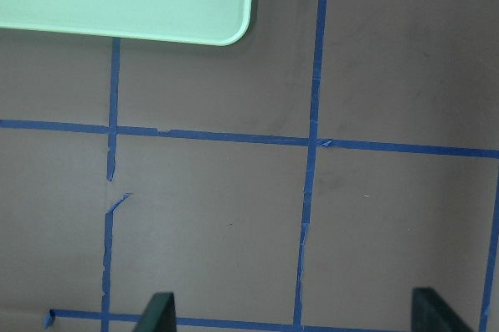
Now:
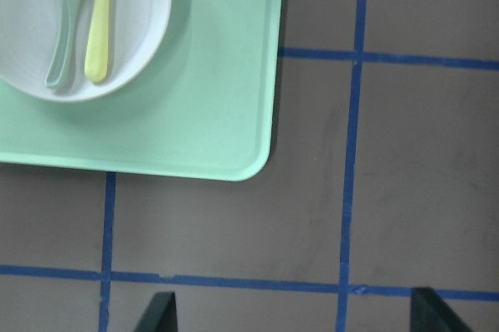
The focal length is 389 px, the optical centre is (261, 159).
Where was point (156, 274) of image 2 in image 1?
[155, 129]
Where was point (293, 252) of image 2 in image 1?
[270, 111]
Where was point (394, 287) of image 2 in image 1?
[356, 141]
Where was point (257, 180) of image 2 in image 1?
[239, 47]
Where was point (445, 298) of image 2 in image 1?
[399, 152]
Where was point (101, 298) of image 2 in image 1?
[109, 149]
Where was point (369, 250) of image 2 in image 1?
[335, 109]
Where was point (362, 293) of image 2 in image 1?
[328, 145]
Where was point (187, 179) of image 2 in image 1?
[181, 46]
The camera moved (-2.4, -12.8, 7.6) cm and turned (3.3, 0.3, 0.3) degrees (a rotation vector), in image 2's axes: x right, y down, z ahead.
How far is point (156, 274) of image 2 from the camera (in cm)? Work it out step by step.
Same point in image 1: (155, 129)
Lens distortion: small
Corrected for the turn = (155, 129) rotated by (-3.3, -0.3, -0.3) degrees = (153, 152)
Shift in y = 152 - 274 = -122 px
Pixels from centre = 152 - 159 = -7 px
Depth = (focal length * move down - pixels from centre * move ahead) / shift = (389 * (-12.8) - (-7) * 7.6) / (-122) = (-4979.2 - (-53.2)) / (-122) = -4926 / (-122) = 40.4 cm
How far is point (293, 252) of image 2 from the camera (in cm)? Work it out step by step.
Same point in image 1: (270, 111)
Lens distortion: small
Corrected for the turn = (270, 111) rotated by (-3.3, -0.3, -0.3) degrees = (268, 134)
Shift in y = 134 - 252 = -118 px
Pixels from centre = 134 - 159 = -25 px
Depth = (focal length * move down - pixels from centre * move ahead) / shift = (389 * (-12.8) - (-25) * 7.6) / (-118) = (-4979.2 - (-190)) / (-118) = -4789.2 / (-118) = 40.6 cm
